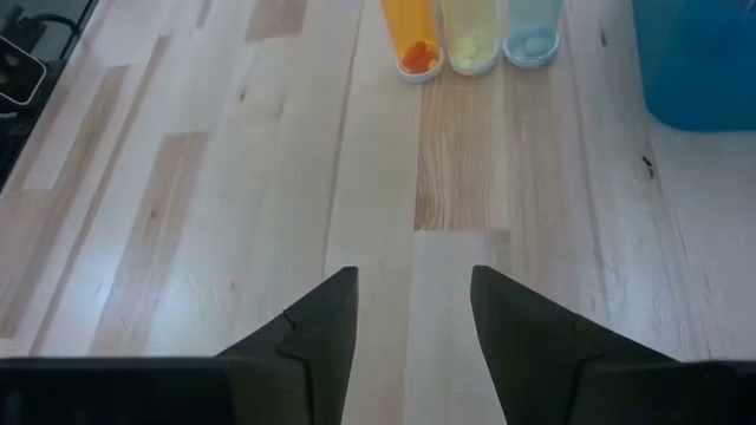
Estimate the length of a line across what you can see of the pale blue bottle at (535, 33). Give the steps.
True span ≈ 2.6 cm
Endpoints: (508, 31), (559, 35)
Apparent span = √((559 - 508)² + (35 - 31)²) = 51 px
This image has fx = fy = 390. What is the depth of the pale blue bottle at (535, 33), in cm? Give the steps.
Distance from the camera = focal length · true span / apparent span = 390 · 2.6 / 51 = 19.9 cm
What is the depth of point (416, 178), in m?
0.195
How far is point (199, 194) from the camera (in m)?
0.231
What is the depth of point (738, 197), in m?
0.151
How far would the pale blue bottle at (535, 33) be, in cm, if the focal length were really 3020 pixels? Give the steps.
Distance from the camera = focal length · true span / apparent span = 3020 · 2.6 / 51 = 154.0 cm
